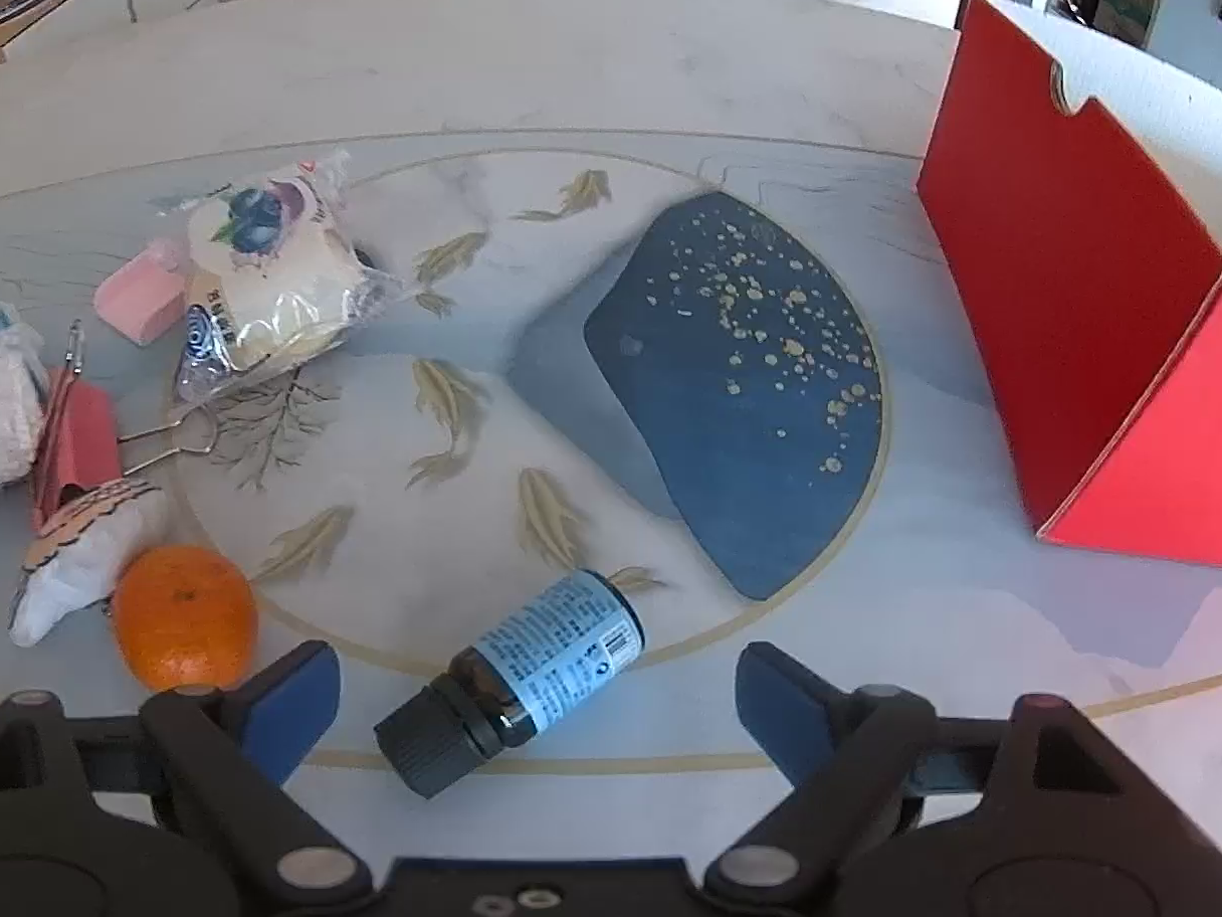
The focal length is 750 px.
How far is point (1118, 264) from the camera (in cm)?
15.2
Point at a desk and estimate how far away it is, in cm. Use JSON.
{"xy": [658, 43], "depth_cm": 40.8}
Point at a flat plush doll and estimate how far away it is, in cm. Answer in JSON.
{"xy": [85, 546], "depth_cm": 14.7}
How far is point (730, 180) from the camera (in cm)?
30.5
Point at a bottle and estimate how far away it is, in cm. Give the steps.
Pixel: (518, 682)
Edges: (394, 772), (626, 598)
Size in the image = sqrt((626 - 394)^2 + (772 - 598)^2) = 290 px
Actual size ≈ 6.1 cm
Distance from the camera = focal length * actual size / size in the image = 750 * 6.1 / 290 = 15.8 cm
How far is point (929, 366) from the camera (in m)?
0.24
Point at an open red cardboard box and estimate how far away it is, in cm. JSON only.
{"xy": [1110, 315], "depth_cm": 15.6}
